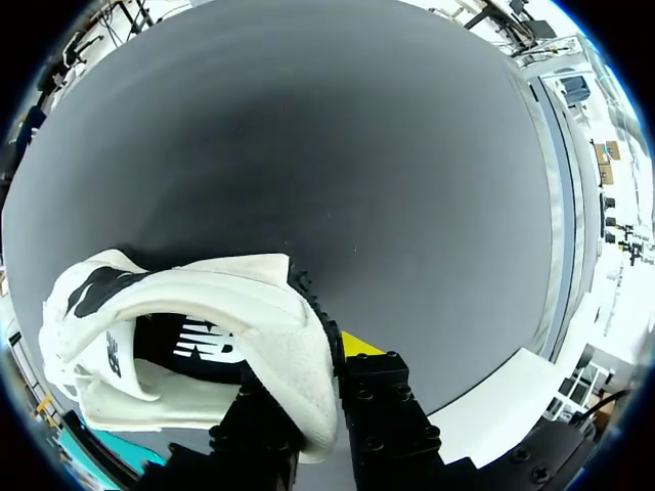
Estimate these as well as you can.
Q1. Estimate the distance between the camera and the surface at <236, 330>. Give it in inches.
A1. approximately 2.7 inches

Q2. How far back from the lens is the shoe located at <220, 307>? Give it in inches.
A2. approximately 2.8 inches

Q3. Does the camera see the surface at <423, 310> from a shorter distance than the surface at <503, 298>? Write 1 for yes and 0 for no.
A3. 1

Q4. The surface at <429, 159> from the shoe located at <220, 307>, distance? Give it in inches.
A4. approximately 8.3 inches

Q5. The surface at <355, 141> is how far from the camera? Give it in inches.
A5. approximately 6.6 inches

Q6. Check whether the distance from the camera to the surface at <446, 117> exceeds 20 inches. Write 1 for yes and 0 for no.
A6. 0

